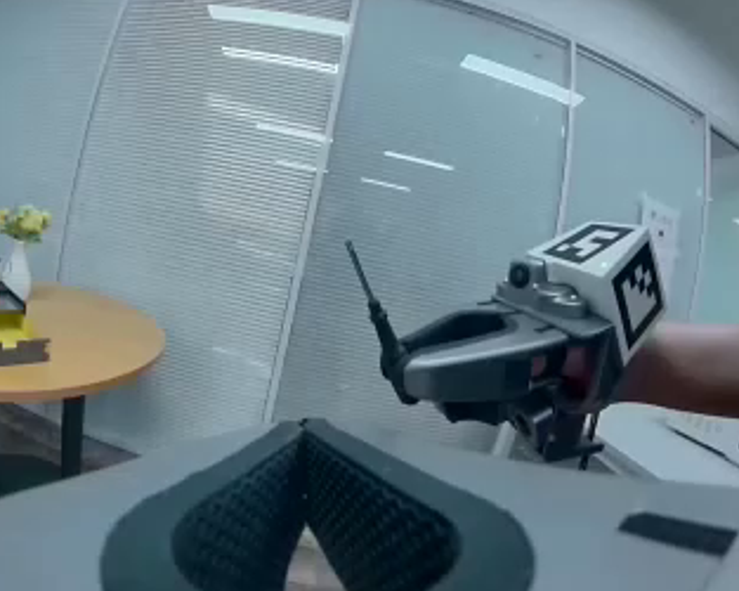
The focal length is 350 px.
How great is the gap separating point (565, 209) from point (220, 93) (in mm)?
1631

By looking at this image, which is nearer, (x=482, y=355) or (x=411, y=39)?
(x=482, y=355)

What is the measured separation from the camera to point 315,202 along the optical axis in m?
1.377

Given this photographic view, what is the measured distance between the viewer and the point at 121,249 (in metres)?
1.274

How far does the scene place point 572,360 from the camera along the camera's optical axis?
0.220 metres

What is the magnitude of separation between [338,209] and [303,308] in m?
0.430

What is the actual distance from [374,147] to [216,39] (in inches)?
34.04

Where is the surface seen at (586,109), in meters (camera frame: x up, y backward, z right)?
(0.860, -1.541, 1.113)

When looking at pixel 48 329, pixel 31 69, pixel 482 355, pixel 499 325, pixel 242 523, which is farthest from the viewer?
pixel 31 69

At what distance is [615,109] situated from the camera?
5.154 ft

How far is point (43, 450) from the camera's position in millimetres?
1167

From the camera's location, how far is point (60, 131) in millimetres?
1132

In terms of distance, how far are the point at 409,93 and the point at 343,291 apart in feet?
2.925

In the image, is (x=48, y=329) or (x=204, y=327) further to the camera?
(x=204, y=327)

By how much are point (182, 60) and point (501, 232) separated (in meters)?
1.599

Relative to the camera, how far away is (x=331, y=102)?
133.1 centimetres

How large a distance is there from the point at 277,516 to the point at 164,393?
1.611m

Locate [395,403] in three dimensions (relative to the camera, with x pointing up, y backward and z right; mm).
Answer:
(-463, -1558, 118)

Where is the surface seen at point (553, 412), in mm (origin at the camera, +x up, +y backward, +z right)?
(-81, -240, 127)

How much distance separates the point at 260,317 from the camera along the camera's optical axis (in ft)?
4.654

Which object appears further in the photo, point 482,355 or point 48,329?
point 48,329

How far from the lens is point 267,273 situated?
1.395 m

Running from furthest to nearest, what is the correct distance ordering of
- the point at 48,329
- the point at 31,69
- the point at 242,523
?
the point at 31,69
the point at 48,329
the point at 242,523
